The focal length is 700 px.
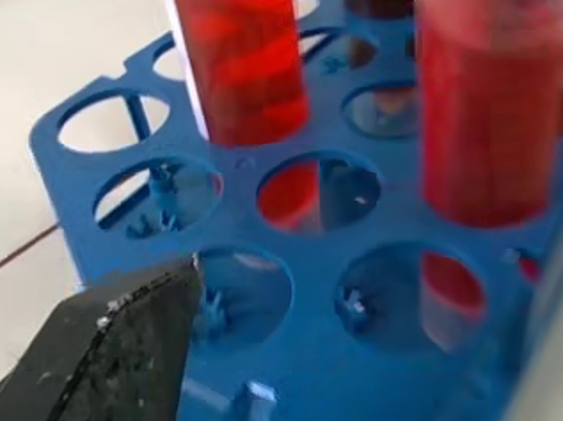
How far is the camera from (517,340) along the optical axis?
140 millimetres

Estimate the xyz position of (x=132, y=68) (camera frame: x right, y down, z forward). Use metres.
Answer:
(-0.041, -0.039, 0.202)

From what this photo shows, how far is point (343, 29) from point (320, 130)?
0.166 feet

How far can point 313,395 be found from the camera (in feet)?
0.390

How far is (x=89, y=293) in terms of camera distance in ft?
0.271

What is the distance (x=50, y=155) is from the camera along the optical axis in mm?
189

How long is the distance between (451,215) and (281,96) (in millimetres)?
51

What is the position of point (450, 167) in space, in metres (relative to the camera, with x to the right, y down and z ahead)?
(0.034, -0.008, 0.137)

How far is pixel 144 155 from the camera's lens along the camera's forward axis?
179 mm

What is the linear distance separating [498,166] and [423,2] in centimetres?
3.4

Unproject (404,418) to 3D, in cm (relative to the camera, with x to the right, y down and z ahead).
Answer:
(2.0, 3.4, 11.3)

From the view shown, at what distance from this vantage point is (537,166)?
0.134 meters

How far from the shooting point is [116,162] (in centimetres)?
18.1

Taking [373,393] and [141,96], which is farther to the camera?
[141,96]

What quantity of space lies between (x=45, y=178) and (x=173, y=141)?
0.109 ft

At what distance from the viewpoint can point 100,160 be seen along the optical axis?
0.601ft

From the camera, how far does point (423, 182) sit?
0.149m

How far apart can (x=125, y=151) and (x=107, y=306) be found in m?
0.111

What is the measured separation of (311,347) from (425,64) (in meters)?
0.057

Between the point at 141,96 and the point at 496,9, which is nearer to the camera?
the point at 496,9
